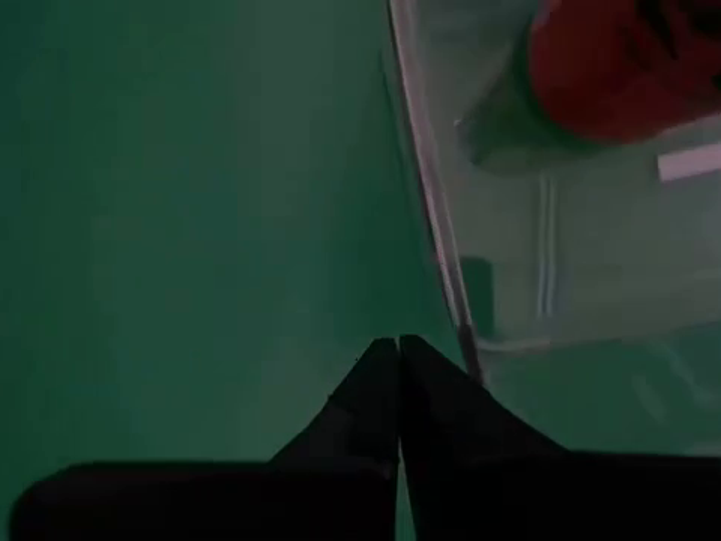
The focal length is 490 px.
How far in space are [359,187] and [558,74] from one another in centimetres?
7.6

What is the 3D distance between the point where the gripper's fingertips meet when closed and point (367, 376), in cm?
2.6

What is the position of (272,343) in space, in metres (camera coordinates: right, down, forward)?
(-0.034, 0.028, 0.187)

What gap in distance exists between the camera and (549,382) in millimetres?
193

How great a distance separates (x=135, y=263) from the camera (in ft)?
0.601

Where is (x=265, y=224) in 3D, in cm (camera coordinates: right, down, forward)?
(-3.6, -1.7, 18.4)

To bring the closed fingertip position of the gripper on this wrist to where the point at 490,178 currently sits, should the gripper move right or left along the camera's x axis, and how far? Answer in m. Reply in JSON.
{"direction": "right", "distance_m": 0.043}

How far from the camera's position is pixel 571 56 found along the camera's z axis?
0.509 feet

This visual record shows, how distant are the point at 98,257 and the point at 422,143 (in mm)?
130

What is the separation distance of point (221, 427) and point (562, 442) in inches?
5.26

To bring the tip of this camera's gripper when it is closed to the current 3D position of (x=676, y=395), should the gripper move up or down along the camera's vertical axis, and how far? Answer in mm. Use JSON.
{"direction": "down", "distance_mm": 29}

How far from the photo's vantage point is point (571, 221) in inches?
7.41

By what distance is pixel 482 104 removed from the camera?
0.184 meters

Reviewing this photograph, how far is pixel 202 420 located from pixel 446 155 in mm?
138

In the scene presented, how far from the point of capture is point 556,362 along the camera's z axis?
7.57 inches

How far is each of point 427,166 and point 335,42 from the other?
0.185ft

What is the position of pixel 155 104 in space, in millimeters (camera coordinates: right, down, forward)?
(-76, -62, 179)

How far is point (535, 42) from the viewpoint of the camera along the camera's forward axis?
0.579 feet

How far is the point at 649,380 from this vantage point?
0.637ft

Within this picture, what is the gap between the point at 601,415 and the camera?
0.637 feet

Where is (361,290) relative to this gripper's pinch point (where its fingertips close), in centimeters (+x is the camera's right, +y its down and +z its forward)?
(-0.5, -1.2, 7.8)

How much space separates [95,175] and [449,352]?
150 mm
